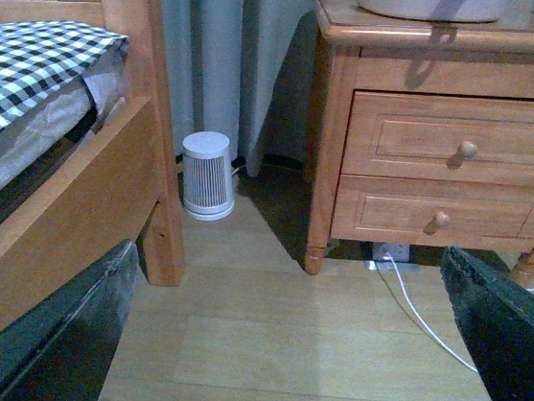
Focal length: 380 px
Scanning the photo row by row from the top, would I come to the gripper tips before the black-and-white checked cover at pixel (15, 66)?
no

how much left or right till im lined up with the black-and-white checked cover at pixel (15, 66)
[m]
left: 0.211m

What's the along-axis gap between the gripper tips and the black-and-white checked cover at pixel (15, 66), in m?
approximately 0.248m

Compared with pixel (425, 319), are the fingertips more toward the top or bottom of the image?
top

